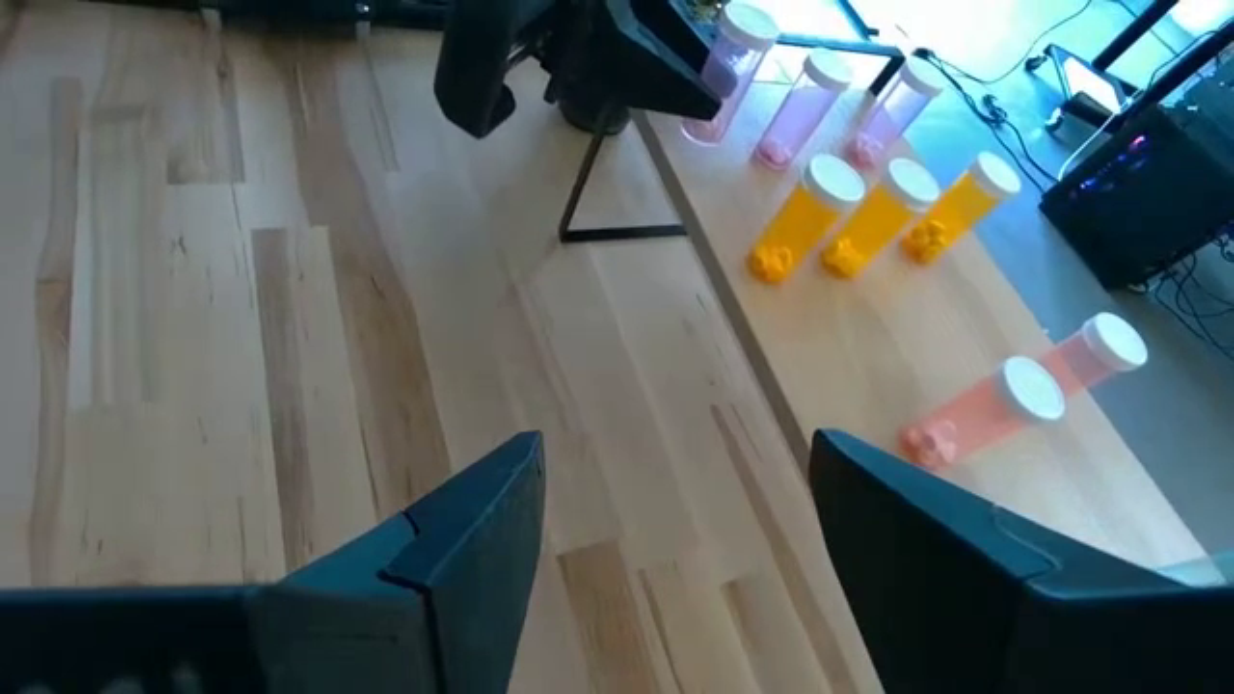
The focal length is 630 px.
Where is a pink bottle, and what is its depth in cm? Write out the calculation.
Pixel: (1013, 401)
Opposite edges: (900, 444), (1053, 380)
Span in the image = sqrt((1053 - 900)**2 + (444 - 380)**2) = 166 px
Physical span ~ 6.6 cm
Depth = focal length * physical span / span in the image = 630 * 6.6 / 166 = 25.0 cm
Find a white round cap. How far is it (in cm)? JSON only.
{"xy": [1111, 338], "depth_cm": 26.6}
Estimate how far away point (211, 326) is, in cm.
35.5
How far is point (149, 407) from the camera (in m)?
0.323
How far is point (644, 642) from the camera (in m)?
0.343
